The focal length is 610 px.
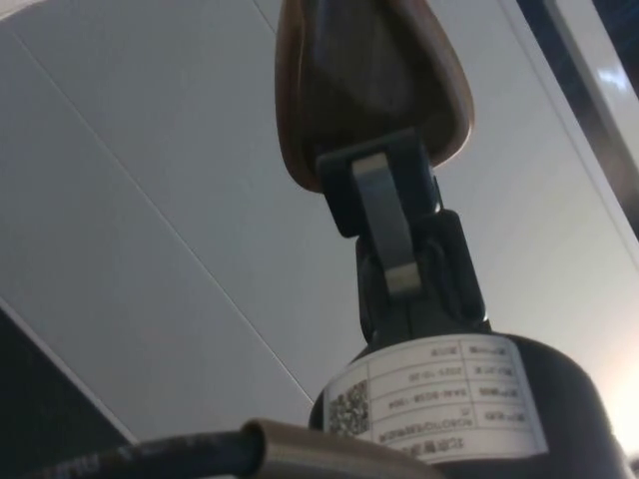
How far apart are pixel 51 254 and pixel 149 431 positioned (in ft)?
1.523

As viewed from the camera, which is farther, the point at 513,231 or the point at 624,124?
the point at 624,124

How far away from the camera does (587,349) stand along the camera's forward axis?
138.6cm

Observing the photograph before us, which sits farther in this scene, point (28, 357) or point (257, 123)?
point (28, 357)

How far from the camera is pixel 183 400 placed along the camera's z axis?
1.404 metres

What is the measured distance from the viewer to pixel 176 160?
1.247m

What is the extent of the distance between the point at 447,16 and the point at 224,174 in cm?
52.3

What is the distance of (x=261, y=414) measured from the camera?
1410 millimetres

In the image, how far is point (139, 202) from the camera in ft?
4.207

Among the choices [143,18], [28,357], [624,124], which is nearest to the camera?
[143,18]

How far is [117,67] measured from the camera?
3.877ft

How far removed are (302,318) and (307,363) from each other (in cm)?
11.1

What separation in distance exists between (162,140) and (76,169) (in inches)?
7.63

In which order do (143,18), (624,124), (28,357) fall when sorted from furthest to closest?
1. (624,124)
2. (28,357)
3. (143,18)

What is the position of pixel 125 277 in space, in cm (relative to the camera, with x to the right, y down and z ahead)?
(-43.0, 6.0, 133.9)

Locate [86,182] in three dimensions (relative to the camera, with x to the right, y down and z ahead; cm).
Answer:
(-48.9, -14.2, 127.3)

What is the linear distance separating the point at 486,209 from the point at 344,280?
0.328m

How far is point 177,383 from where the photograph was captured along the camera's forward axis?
1.394 meters

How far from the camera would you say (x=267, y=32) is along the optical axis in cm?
114.7

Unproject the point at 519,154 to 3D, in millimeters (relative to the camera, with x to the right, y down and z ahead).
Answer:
(388, -188, 1194)

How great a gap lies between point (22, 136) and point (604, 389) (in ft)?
4.583

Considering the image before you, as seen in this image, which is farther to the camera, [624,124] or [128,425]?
[624,124]

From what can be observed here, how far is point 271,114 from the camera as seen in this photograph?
3.941ft
